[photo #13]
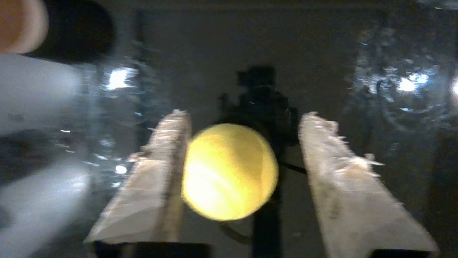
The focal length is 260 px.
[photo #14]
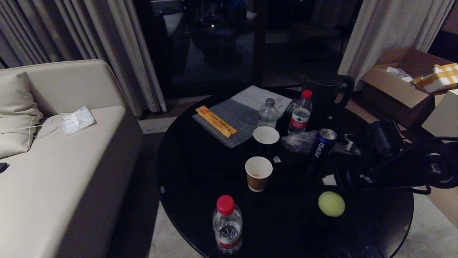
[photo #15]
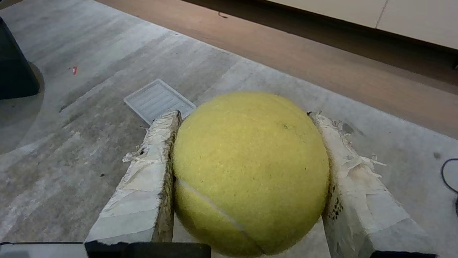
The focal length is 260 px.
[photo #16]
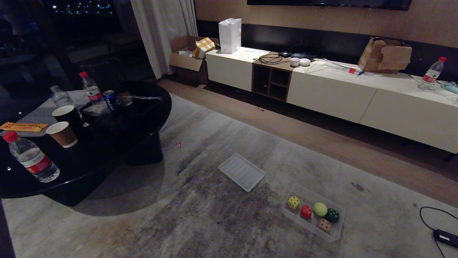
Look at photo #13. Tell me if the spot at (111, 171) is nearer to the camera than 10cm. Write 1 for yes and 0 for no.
0

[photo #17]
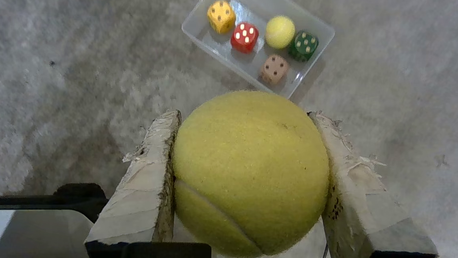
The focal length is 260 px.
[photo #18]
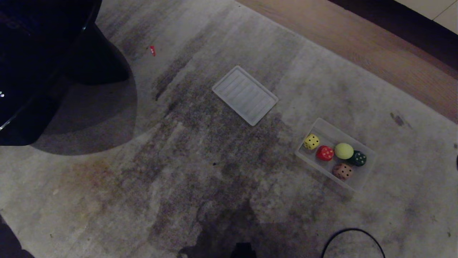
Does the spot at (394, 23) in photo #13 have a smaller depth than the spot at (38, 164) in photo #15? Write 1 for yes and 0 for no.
1

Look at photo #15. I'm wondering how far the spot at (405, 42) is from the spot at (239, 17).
84.9cm

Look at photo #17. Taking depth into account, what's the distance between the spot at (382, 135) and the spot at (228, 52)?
39.2cm

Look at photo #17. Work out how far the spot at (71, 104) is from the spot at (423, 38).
82.4cm

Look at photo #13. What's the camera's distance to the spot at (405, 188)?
19.7cm

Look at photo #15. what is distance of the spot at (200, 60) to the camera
122.0cm

